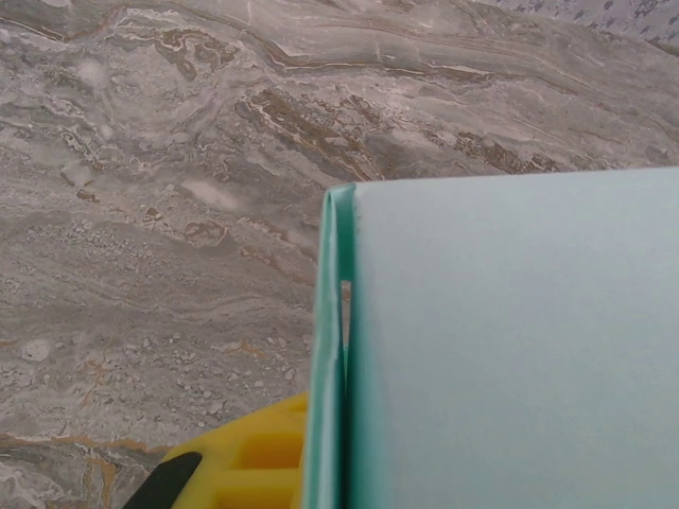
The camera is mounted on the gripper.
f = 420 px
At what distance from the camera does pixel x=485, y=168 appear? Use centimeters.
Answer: Approximately 32.5cm.
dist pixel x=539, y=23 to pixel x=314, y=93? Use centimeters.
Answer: About 31.4cm.
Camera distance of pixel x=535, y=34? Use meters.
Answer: That's 0.442m.
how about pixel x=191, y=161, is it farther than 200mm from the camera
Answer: yes
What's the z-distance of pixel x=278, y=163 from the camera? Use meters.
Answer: Somewhere near 0.268m.
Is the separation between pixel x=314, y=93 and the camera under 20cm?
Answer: no
